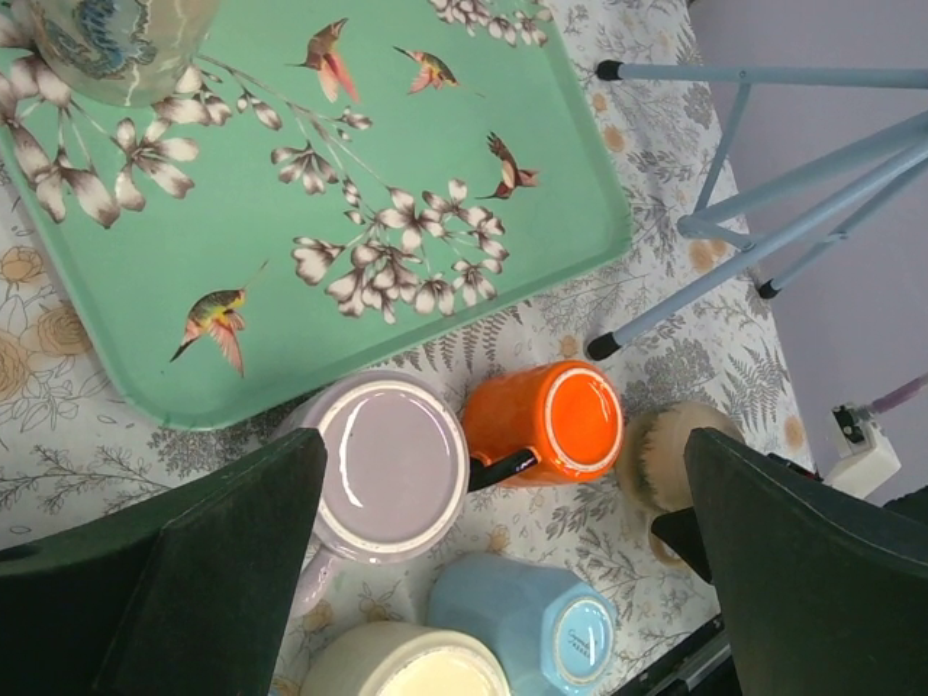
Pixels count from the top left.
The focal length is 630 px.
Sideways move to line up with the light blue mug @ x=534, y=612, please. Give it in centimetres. Close to 1 centimetre right.
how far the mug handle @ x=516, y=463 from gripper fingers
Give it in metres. Estimated at 0.25 metres.
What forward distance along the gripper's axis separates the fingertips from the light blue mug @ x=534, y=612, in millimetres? Around 31 millimetres forward.
